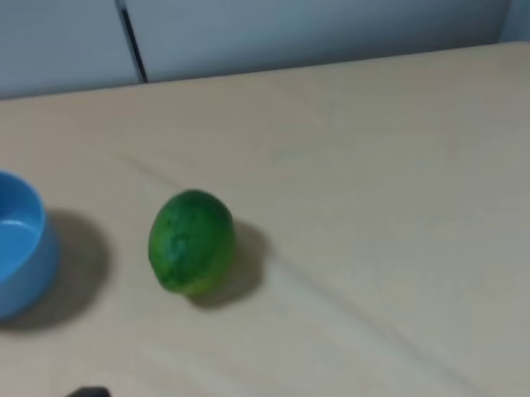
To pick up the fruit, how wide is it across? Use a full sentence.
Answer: To fit around the fruit, the fingers should spread 6.1 cm.
